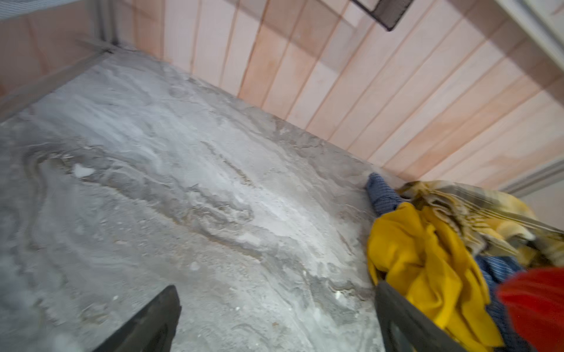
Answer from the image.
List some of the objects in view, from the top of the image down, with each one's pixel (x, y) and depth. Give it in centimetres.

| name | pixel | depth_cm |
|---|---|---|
| dark blue cloth | [384, 199] | 44.2 |
| yellow cloth | [422, 257] | 29.5 |
| dark blue cloth | [495, 270] | 29.3 |

